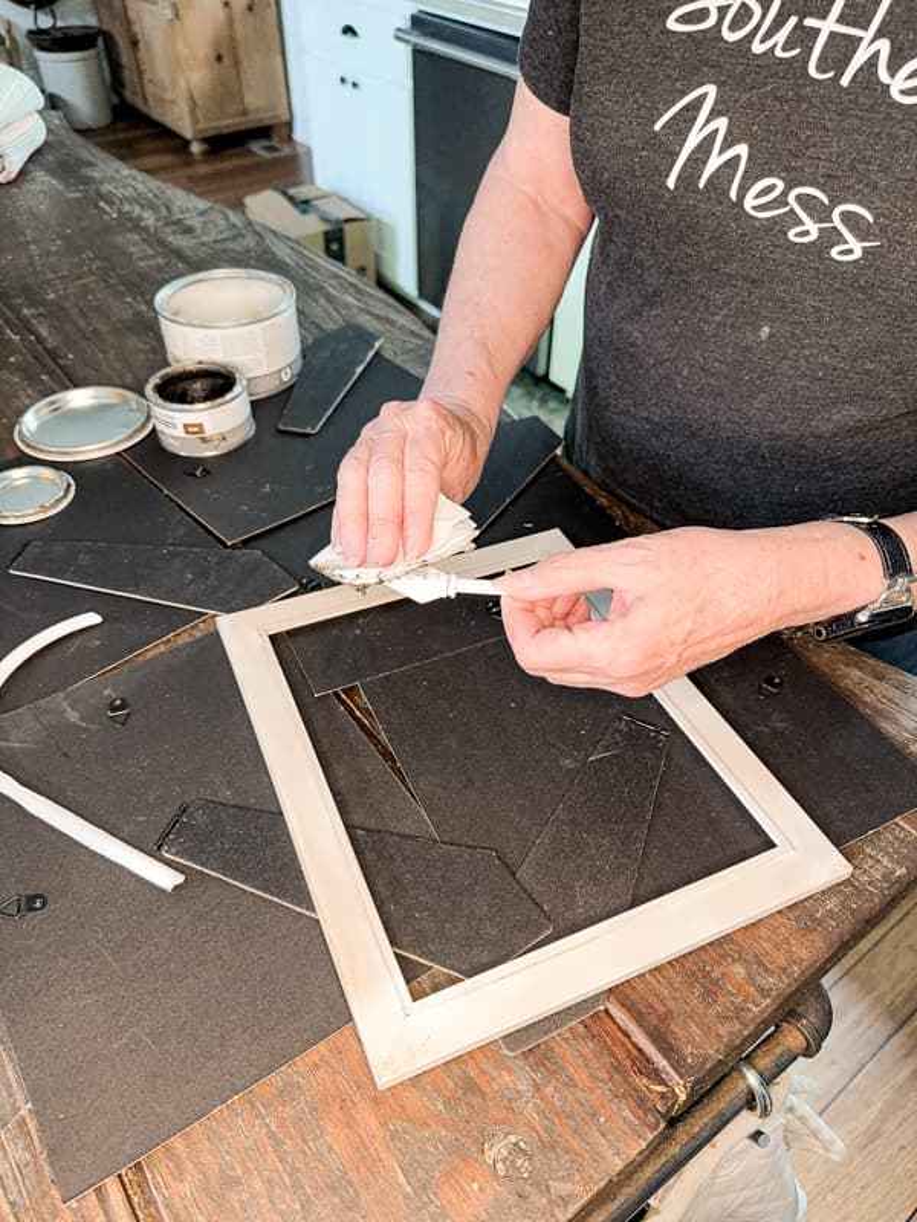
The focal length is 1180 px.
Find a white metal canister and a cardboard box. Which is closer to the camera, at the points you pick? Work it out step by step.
White metal canister: pixel (234, 324), depth ≈ 82.4 cm
Cardboard box: pixel (318, 223), depth ≈ 196.8 cm
Depths: 82.4 < 196.8
Answer: white metal canister
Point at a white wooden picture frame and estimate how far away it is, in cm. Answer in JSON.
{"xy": [534, 970], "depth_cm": 54.2}
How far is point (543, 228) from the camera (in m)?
0.803
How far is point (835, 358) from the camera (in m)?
0.673
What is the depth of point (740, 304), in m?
0.690
